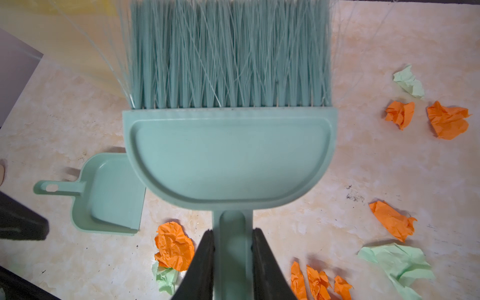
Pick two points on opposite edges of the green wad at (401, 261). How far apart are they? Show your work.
Physical size: about 5.7 cm
Opposite edges: (388, 277), (415, 247)
Size in pixels = sqrt((415 - 388)^2 + (277 - 247)^2) = 40 px
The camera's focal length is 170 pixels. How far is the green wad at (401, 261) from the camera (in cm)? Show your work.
Depth = focal length * physical size / size in pixels = 170 * 5.7 / 40 = 24.2 cm
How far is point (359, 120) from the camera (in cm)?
31.0
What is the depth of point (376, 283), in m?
0.245
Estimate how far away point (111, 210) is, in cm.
33.9
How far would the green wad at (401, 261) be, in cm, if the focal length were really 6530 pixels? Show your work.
Depth = focal length * physical size / size in pixels = 6530 * 5.7 / 40 = 930.5 cm
